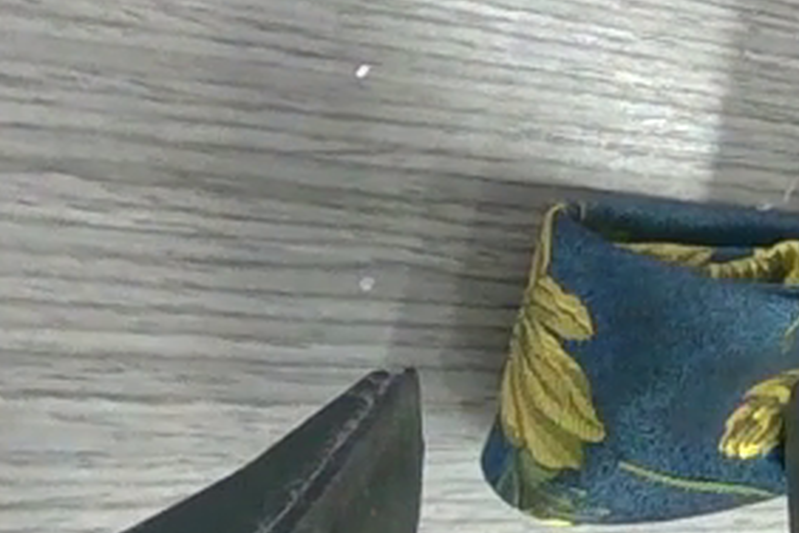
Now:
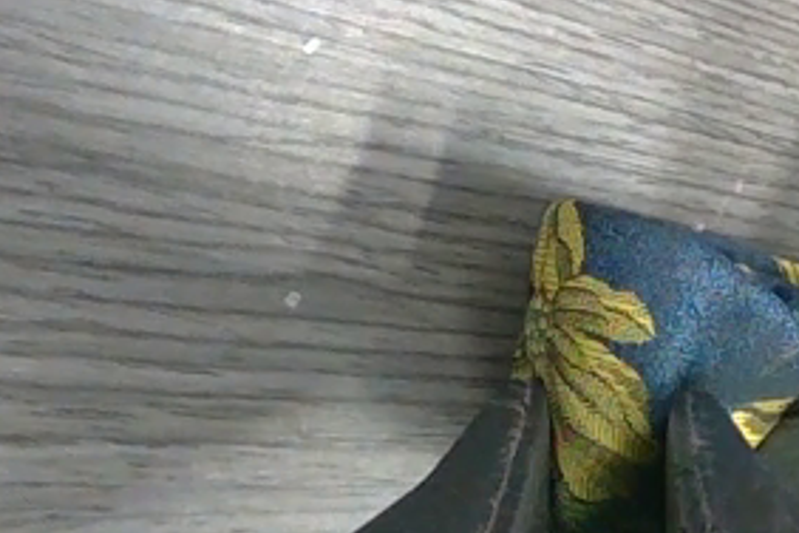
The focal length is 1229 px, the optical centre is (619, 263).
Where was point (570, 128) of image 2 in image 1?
[618, 123]
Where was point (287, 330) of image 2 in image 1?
[364, 309]
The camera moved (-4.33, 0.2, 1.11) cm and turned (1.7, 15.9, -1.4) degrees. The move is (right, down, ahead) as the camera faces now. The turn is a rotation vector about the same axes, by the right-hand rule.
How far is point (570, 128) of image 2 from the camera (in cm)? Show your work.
In image 1: (618, 123)
Lens distortion: small
With the camera's turn undone = (618, 123) rotated by (-1.7, -15.9, 1.4) degrees = (272, 151)
Shift in x = 272 - 570 = -298 px
Pixels from centre = 272 - 619 = -347 px
Depth = (focal length × move right - pixels from centre × move ahead) / shift = (1229 × (-4.33) - (-347) × 1.11) / (-298) = (-5321.57 - (-385.17)) / (-298) = -4936.4 / (-298) = 16.6 cm
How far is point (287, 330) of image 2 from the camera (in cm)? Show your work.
In image 1: (364, 309)
Lens distortion: small
With the camera's turn undone = (364, 309) rotated by (-1.7, -15.9, 1.4) degrees = (-27, 341)
Shift in x = -27 - 287 = -314 px
Pixels from centre = -27 - 619 = -646 px
Depth = (focal length × move right - pixels from centre × move ahead) / shift = (1229 × (-4.33) - (-646) × 1.11) / (-314) = (-5321.57 - (-717.06)) / (-314) = -4604.51 / (-314) = 14.7 cm
